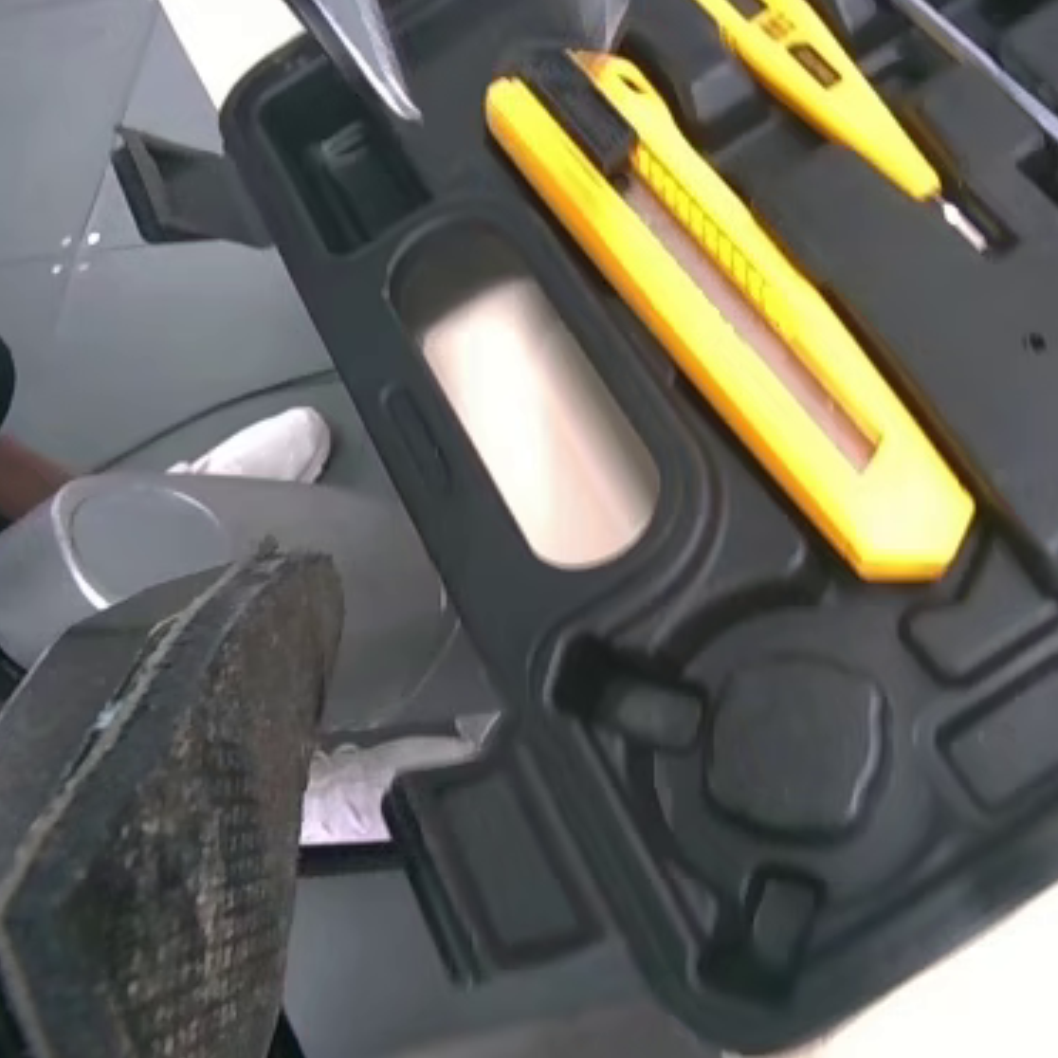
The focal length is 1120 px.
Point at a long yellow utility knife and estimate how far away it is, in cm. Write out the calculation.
Pixel: (578, 120)
Edge pixels: (677, 360), (792, 267)
Size in pixels = √((792 - 677)² + (360 - 267)²) = 148 px
True size ≈ 2.7 cm
Distance = focal length × true size / size in pixels = 1120 × 2.7 / 148 = 20.4 cm
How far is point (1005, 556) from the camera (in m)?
0.18
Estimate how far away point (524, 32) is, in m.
0.25
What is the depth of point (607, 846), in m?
0.17
